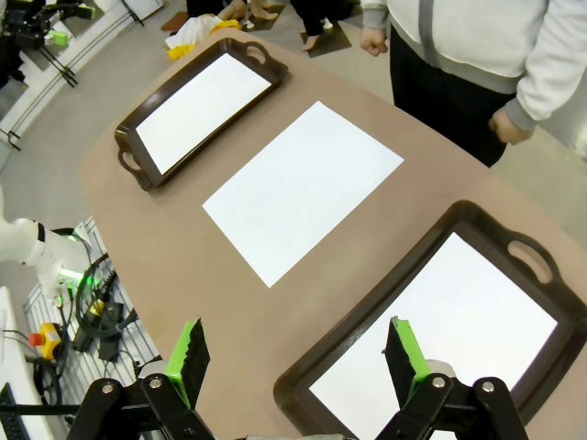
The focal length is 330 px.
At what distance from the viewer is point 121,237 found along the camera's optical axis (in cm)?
61.7

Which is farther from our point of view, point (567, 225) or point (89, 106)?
point (89, 106)

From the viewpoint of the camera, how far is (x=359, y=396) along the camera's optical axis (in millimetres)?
394

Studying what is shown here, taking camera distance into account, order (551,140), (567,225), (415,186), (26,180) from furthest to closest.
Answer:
(26,180)
(551,140)
(567,225)
(415,186)

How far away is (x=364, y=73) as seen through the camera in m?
1.768

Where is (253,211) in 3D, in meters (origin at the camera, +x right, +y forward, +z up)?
(-0.071, 0.551, 0.031)

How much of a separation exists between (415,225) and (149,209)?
1.632 feet

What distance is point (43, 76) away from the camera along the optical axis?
276.1 cm

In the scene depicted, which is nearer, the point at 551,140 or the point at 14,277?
the point at 551,140

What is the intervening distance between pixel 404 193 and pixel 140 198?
0.516m

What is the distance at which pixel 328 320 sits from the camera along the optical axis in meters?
0.450

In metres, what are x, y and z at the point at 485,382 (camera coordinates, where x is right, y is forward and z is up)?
(0.058, 0.082, -0.047)

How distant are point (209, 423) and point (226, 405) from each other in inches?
1.76

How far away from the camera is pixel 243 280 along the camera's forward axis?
1.667ft

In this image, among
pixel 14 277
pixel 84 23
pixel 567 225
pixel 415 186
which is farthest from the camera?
pixel 84 23

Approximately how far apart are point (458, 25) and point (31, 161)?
11.771 feet

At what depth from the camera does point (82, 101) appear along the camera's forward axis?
2.573 metres

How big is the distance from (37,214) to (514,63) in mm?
2995

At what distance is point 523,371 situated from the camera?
33.9cm

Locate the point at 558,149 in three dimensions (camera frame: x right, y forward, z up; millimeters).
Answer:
(1331, 1261, 407)

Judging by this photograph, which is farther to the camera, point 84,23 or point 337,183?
point 84,23

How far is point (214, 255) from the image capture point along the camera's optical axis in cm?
54.0

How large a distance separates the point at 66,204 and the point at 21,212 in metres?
0.801
